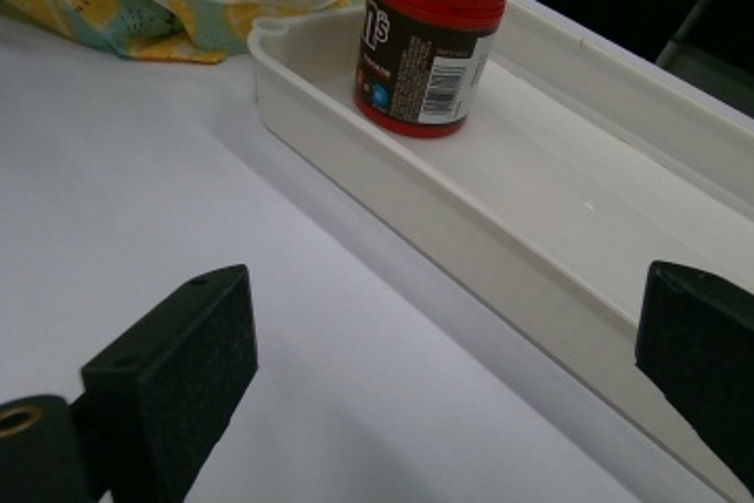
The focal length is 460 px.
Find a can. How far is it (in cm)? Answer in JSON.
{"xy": [426, 72], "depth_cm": 21.5}
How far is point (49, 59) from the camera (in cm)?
21.4
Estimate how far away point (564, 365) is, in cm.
17.0
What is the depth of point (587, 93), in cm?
30.1
